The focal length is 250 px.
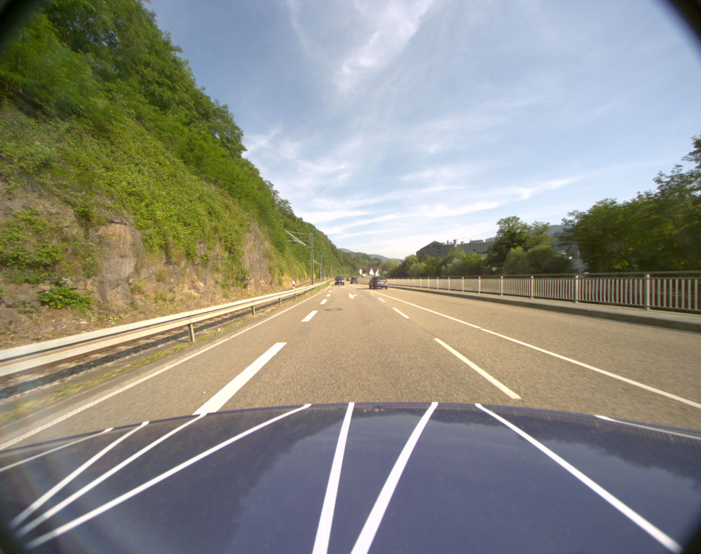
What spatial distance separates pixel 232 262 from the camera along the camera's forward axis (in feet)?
77.0

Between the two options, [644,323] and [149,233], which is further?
[149,233]

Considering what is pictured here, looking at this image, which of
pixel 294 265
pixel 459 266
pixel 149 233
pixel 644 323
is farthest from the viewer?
pixel 294 265

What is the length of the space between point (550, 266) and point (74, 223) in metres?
49.1

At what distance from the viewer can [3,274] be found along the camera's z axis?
25.2ft

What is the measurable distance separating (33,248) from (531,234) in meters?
61.8

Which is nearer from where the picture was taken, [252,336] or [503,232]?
[252,336]

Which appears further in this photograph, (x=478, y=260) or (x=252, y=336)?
(x=478, y=260)

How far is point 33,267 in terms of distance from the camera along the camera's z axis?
26.9 feet

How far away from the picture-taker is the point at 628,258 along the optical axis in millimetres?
30964

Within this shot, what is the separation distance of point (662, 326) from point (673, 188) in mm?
42530

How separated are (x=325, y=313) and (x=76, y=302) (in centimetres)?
929

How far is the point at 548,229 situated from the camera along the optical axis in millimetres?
47705

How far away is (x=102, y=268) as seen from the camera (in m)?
10.4

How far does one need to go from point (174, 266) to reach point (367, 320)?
1364 centimetres

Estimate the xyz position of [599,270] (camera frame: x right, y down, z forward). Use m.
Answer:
(40.60, -1.47, 40.28)

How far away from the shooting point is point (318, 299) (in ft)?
63.2

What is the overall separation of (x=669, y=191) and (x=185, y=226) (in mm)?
55401

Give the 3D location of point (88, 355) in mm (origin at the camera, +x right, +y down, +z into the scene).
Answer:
(-4176, 1199, 3898)

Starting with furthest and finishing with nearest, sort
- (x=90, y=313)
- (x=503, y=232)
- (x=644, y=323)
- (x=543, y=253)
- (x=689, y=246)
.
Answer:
(x=503, y=232) > (x=543, y=253) > (x=689, y=246) > (x=90, y=313) > (x=644, y=323)

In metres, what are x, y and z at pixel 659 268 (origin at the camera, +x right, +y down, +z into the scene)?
(33.85, -1.22, 27.07)

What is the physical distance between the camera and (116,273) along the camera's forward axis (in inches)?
405

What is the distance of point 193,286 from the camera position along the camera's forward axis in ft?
55.3
